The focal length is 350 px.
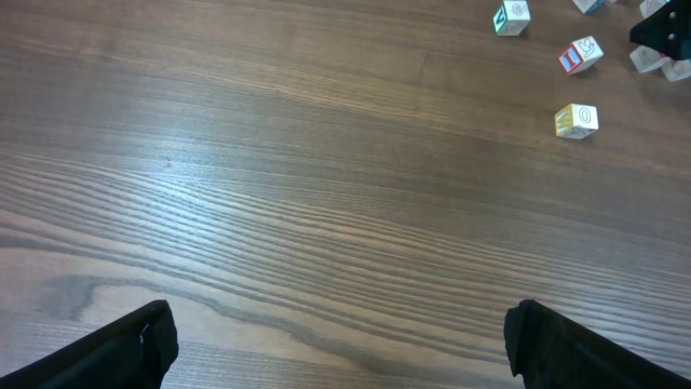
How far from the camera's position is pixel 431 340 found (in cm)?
34.8

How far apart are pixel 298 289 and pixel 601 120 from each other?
421mm

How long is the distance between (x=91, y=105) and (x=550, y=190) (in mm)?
526

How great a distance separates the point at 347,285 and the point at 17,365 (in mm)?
305

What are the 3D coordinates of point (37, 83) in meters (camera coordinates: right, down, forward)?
(-0.342, -0.123, 0.384)

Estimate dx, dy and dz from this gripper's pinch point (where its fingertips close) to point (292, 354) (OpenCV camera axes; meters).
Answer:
(-0.051, 0.119, 0.239)

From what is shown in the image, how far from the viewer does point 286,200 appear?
373 millimetres

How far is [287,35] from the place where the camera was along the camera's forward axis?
1.402 ft

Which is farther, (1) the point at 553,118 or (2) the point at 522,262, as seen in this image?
(1) the point at 553,118

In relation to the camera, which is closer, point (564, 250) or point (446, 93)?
point (564, 250)

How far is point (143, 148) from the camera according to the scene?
14.75 inches

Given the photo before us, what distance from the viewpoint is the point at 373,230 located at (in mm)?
373

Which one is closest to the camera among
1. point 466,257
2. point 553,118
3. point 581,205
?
point 466,257

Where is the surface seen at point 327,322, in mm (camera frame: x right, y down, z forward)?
(-19, 125, 345)

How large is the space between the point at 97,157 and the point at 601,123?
0.59 meters

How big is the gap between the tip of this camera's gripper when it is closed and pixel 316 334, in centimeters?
26.7

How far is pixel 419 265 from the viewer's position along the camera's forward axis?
0.37 m

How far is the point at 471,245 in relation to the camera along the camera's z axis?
0.38 metres

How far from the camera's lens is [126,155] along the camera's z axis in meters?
0.37

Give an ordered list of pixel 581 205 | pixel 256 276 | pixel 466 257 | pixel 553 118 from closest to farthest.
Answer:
1. pixel 256 276
2. pixel 466 257
3. pixel 581 205
4. pixel 553 118

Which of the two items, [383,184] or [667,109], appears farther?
[667,109]

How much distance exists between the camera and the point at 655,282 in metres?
0.39

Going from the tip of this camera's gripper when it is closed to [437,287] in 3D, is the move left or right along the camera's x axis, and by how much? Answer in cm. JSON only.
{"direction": "right", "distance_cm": 9.6}

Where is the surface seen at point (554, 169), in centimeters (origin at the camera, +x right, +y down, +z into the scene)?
(24.5, -3.1, 41.1)

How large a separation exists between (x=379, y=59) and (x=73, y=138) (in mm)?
353

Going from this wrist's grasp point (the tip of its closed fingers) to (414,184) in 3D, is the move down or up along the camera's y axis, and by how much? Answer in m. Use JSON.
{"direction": "up", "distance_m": 0.046}

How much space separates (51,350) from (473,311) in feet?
1.32
